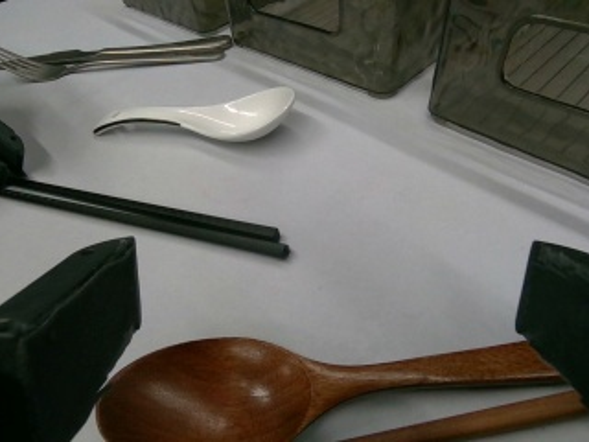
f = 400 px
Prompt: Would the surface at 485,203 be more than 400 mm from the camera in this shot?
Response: no

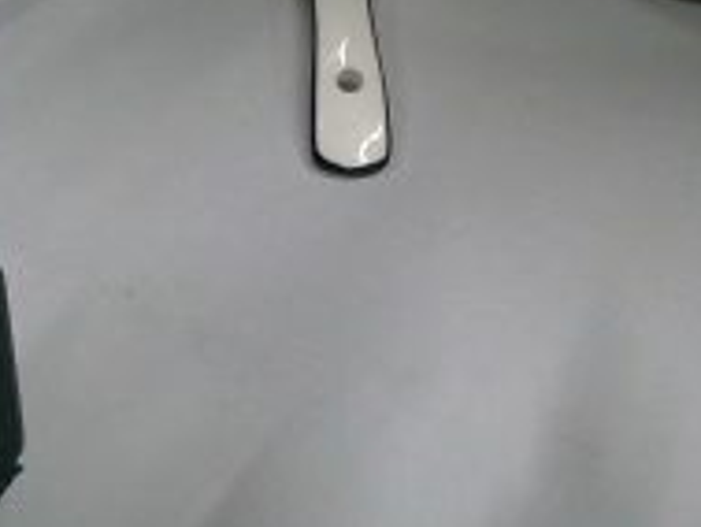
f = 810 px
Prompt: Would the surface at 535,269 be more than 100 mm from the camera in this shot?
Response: yes

